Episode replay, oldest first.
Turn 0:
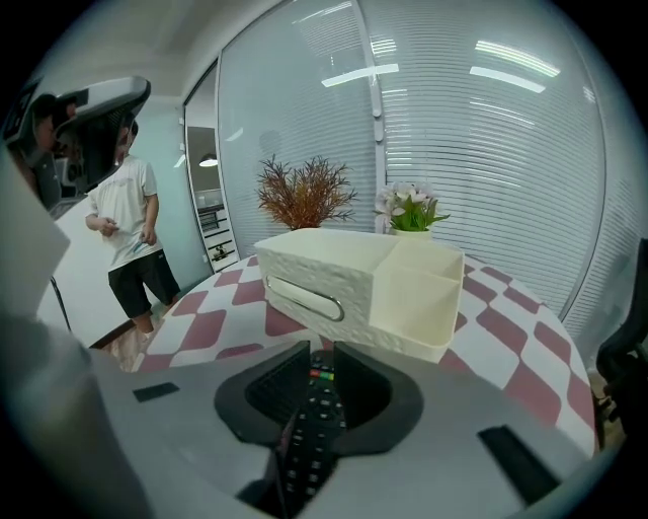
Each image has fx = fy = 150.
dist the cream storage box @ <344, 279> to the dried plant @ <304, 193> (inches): 11
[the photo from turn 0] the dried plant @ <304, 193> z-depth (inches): 13
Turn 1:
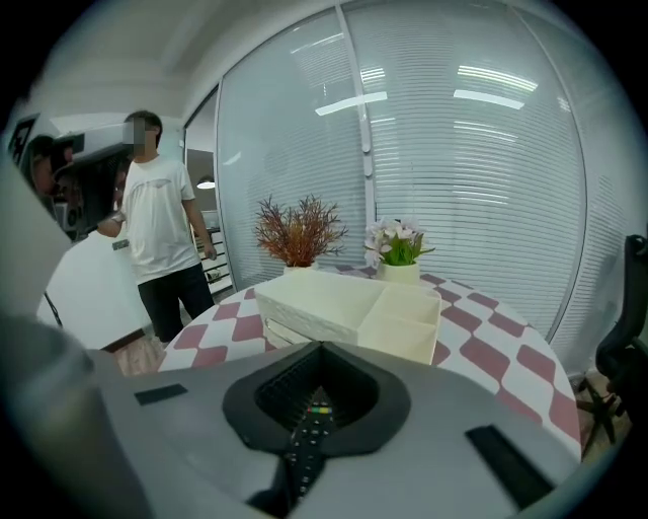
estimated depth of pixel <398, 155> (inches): 20
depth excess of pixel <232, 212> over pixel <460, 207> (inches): 22
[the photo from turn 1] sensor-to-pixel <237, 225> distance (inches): 40
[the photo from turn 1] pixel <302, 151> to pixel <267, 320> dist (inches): 31
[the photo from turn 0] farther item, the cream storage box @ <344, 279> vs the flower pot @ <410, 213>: flower pot
